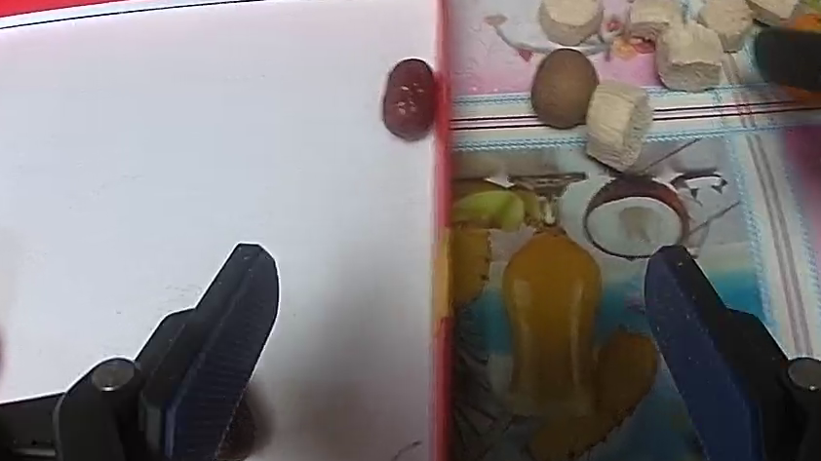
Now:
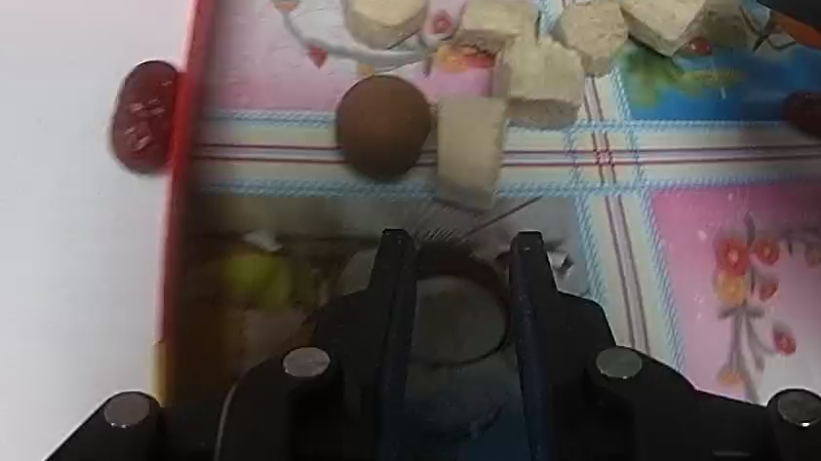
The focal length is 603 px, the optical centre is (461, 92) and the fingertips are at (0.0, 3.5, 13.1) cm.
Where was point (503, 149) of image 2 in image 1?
[667, 110]
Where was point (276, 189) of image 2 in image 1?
[507, 145]
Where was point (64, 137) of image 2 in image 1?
[332, 126]
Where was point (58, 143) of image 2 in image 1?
[326, 131]
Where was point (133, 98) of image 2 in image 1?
[399, 83]
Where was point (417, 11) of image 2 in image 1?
[595, 15]
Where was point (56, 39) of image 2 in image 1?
[317, 56]
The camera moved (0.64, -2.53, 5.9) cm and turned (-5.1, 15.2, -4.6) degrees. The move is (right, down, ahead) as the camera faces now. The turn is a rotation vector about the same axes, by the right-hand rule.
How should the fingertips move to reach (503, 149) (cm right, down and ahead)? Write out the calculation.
Match in image 1: (667, 110)
Lens distortion: small
Corrected for the turn = (667, 110) rotated by (5.1, -15.2, 4.6) degrees = (500, 66)
Parallax in y = 66 - 149 = -83 px
Pixels from centre = 66 - 92 = -26 px
Depth = (focal length × move down - pixels from centre × move ahead) / parallax = (603 × (-2.53) - (-26) × 5.9) / (-83) = (-1525.59 - (-153.4)) / (-83) = -1372.19 / (-83) = 16.5 cm
Right of the camera = (x - centre x) × depth / focal length = (503 - 461) × 16.5 / 603 = 1.1 cm
Down from the camera = (y - centre y) × depth / focal length = (149 - 92) × 16.5 / 603 = 1.6 cm
Offset = (right, down, depth) - fingertips = (1.1, 1.6, 16.5) - (0.0, 3.5, 13.1) = (1.1, -1.9, 3.4) cm
Between the fingers? no
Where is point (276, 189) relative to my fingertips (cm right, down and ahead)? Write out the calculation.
Match in image 1: (507, 145)
Lens distortion: small
Corrected for the turn = (507, 145) rotated by (5.1, -15.2, 4.6) degrees = (343, 88)
Parallax in y = 88 - 189 = -101 px
Pixels from centre = 88 - 92 = -4 px
Depth = (focal length × move down - pixels from centre × move ahead) / parallax = (603 × (-2.53) - (-4) × 5.9) / (-101) = (-1525.59 - (-23.6)) / (-101) = -1501.99 / (-101) = 14.9 cm
Right of the camera ≈ -4.8 cm
Down from the camera ≈ 2.5 cm
Offset = (right, down, depth) - fingertips = (-4.8, 2.5, 14.9) - (0.0, 3.5, 13.1) = (-4.8, -1.0, 1.8) cm
Between the fingers? no
